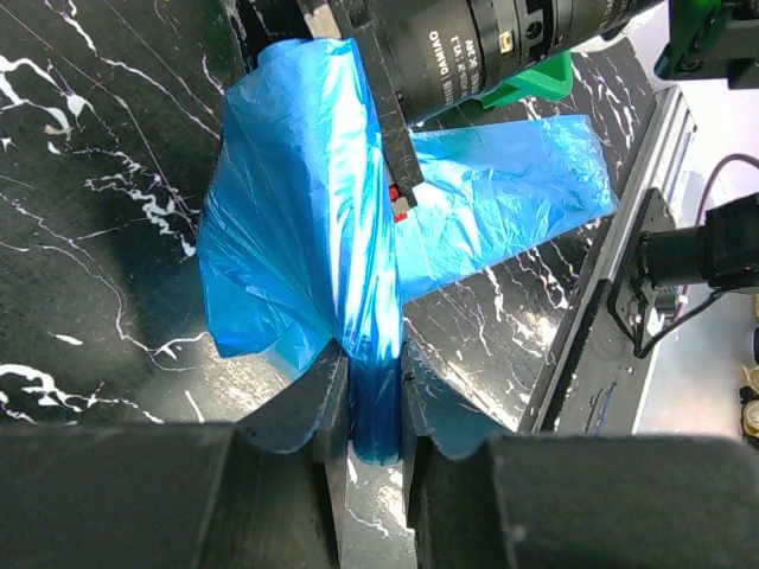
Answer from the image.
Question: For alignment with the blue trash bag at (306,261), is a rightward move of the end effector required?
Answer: No.

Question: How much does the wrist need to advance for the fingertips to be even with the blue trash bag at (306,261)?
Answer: 0.6 cm.

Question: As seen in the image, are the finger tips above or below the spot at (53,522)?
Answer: Above.

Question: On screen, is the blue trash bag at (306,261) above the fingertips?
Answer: Yes.

